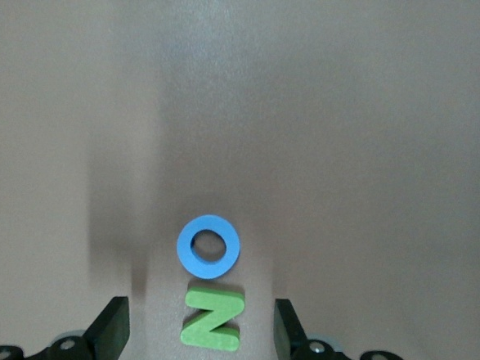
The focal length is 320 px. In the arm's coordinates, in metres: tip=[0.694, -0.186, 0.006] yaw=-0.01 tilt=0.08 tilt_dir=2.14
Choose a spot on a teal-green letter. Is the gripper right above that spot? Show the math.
Teal-green letter: at (203, 331)
Spot straight below the gripper: (201, 318)
Error right in the picture ≈ 0.001 m
Error up in the picture ≈ -0.007 m
Picture right, in the arm's axes = (cos(yaw), sin(yaw)) = (cos(-0.01), sin(-0.01)) = (1.000, -0.010)
Picture up, in the arm's axes = (-sin(yaw), cos(yaw)) = (0.010, 1.000)
Move = error right · picture right + error up · picture up = 0.001 · (1.000, -0.010) + (-0.007) · (0.010, 1.000) = (0.001, -0.007) m
Target = tip + move = (0.694, -0.186) + (0.001, -0.007) = (0.695, -0.193) m
Length of the move = √(0.001² + (-0.007)²) = 0.007 m
Lined up (within 0.02 m)? 0.007 < 0.02, so yes
